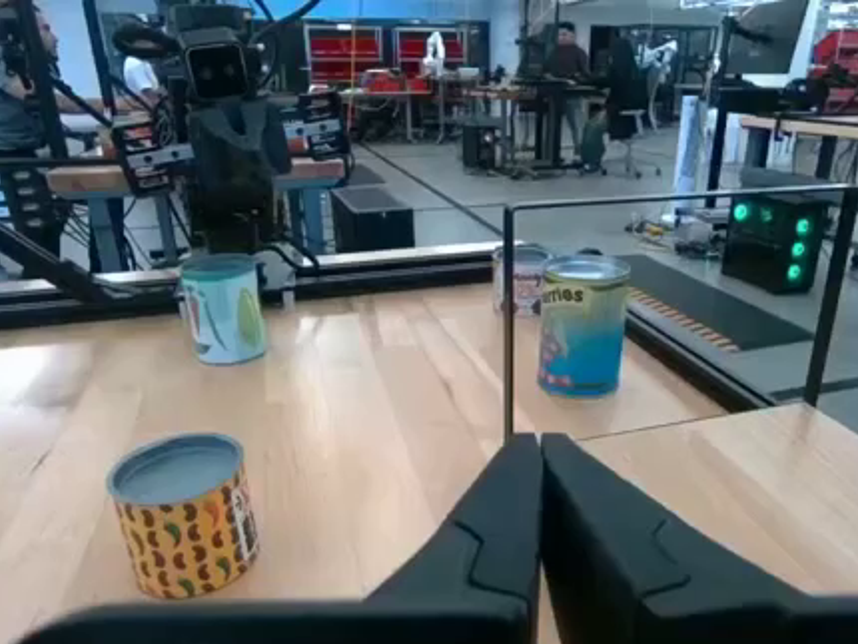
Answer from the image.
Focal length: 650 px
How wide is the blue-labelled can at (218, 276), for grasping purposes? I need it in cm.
Around 6 cm, I'd say.
